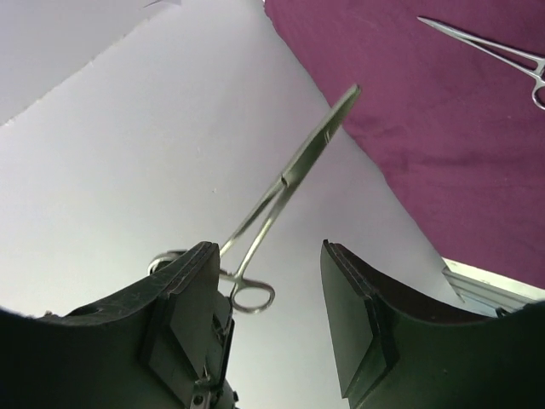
The forward distance from the fingertips along the gripper's axis to the thin silver instrument seen at column 458, row 34 is 24.1 centimeters.
For the fingertips to be even with the purple cloth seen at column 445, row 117, the arm must advance 25.4 centimeters.
Centering the tool tip on the purple cloth calls for a sideways translation of 21.3 centimeters to the right.
The horizontal offset in the image from the tool tip to the thin silver instrument seen at column 458, row 34 is 18.0 centimeters to the right.
